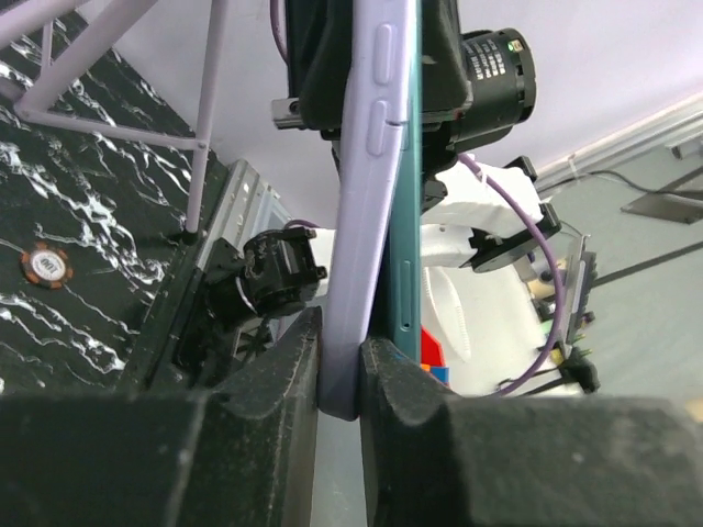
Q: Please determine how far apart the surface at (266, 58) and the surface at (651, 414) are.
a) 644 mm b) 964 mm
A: a
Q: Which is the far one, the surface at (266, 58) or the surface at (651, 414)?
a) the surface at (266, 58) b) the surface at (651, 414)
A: a
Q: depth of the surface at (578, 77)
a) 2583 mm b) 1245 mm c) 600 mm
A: c
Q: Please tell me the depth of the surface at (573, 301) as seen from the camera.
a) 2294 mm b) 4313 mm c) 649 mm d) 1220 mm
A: c
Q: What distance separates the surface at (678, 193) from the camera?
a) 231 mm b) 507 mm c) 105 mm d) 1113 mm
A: b
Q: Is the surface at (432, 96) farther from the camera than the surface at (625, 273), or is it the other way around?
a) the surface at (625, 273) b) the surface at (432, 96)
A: a
